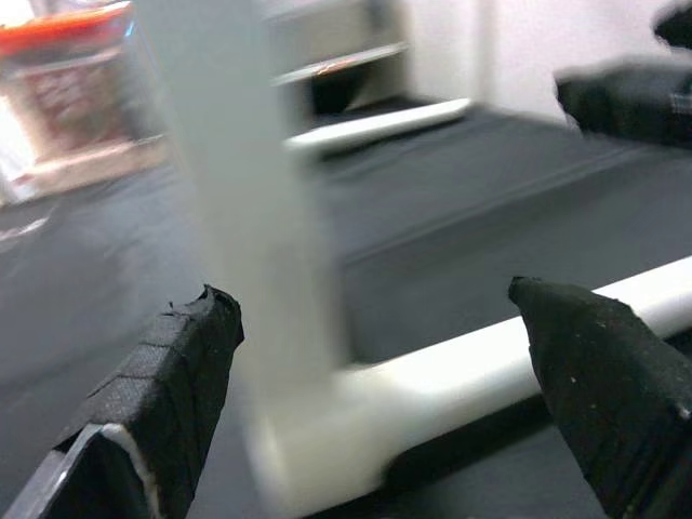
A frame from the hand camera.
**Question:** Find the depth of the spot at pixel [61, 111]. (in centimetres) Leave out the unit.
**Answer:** 102.7

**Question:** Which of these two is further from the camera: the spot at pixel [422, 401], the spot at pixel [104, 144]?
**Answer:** spot at pixel [104, 144]

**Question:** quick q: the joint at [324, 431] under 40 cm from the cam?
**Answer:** Yes.

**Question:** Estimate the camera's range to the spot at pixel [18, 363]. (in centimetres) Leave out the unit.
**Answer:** 33.7

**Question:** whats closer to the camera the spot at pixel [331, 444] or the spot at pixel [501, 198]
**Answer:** spot at pixel [331, 444]

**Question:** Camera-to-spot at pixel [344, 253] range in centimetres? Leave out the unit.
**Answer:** 39.7

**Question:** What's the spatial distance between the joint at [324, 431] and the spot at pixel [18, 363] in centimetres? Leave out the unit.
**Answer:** 29.3

